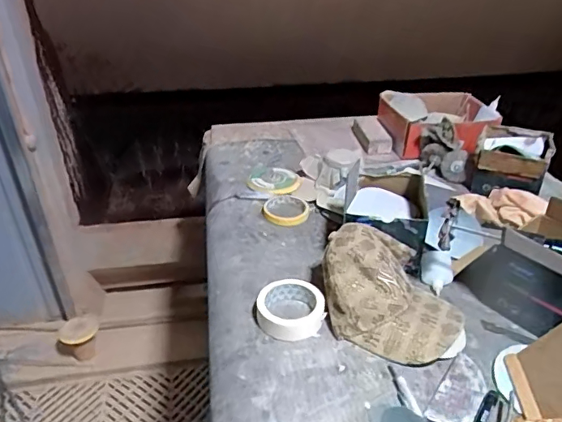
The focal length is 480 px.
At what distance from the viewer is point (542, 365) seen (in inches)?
24.79

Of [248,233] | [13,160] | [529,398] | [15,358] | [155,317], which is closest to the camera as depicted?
[529,398]

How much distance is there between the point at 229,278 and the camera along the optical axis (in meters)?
0.81

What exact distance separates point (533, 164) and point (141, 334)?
1.39m

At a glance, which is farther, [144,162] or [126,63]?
[144,162]

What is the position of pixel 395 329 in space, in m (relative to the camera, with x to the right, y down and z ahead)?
(0.162, 0.167, 0.683)

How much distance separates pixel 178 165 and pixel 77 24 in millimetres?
604

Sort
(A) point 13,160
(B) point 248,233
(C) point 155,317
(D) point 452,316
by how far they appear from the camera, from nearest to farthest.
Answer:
1. (D) point 452,316
2. (B) point 248,233
3. (A) point 13,160
4. (C) point 155,317

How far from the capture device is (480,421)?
1.896 feet

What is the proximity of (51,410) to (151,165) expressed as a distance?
888mm

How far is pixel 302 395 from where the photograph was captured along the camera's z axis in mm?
624

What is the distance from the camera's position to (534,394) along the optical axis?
2.054 ft

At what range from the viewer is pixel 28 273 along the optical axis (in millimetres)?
1589

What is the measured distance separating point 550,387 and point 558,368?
0.03m

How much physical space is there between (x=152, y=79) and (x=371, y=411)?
56.45 inches

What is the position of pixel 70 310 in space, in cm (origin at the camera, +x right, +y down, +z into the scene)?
(-72.6, 34.3, 168.0)

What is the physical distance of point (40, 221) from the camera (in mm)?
1506

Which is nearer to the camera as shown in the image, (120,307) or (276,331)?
(276,331)

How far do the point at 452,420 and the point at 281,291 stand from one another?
29.9cm

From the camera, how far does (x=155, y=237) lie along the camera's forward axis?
160.3 cm

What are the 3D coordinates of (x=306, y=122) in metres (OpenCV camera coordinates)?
(0.072, -0.250, 1.372)

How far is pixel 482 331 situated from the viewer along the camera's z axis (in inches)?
28.03

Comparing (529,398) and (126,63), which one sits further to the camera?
(126,63)
